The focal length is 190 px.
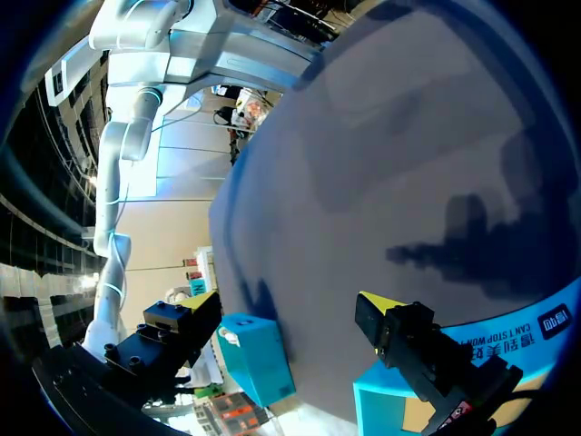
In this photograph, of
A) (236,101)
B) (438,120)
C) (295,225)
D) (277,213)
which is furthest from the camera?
(236,101)

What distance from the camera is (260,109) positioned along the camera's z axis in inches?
81.03

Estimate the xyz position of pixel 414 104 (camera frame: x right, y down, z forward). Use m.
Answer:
(0.199, -0.186, 0.212)

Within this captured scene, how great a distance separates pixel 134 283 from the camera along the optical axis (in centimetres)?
164.8

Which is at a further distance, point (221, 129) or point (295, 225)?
point (221, 129)

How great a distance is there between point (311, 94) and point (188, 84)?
0.51 metres

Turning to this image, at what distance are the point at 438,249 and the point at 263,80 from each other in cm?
87.5

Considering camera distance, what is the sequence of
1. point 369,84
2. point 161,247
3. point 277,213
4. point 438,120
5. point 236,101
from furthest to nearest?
point 236,101
point 161,247
point 277,213
point 369,84
point 438,120

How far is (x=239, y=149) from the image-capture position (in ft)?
8.94

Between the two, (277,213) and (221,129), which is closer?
(277,213)

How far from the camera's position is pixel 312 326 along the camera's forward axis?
0.42 m

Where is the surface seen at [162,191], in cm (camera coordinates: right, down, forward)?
(-156.0, -38.6, 197.2)

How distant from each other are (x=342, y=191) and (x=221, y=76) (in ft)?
2.53

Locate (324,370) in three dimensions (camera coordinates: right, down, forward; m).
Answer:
(0.092, 0.381, 0.382)

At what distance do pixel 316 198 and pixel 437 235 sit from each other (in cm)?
25.5

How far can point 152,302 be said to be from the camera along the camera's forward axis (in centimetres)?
174.4

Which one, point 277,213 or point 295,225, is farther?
point 277,213

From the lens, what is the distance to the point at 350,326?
0.33m

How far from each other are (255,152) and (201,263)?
1555 millimetres

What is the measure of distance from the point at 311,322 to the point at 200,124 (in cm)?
305.3

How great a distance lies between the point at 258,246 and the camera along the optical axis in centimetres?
62.7

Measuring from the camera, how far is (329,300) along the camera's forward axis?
14.87 inches

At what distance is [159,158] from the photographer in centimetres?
204.2
